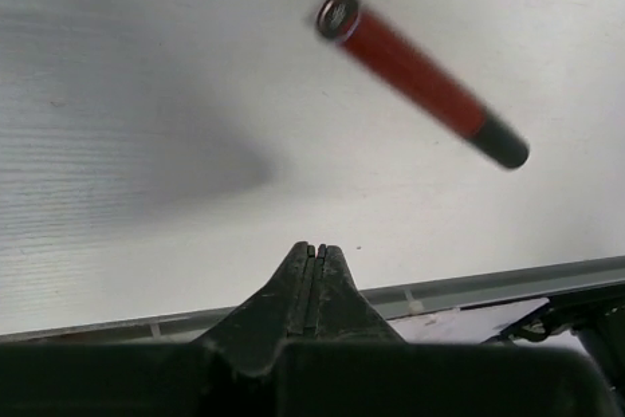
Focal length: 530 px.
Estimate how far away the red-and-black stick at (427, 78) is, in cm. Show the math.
Real size ≈ 1.3 cm
Opposite edges: (409, 99), (439, 65)
Size in pixels = √((439 - 409)² + (99 - 65)²) = 45 px
Depth = focal length × real size / size in pixels = 530 × 1.3 / 45 = 15.3 cm
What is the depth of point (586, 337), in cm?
46.4
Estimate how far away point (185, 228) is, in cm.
18.5
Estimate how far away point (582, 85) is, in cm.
18.4
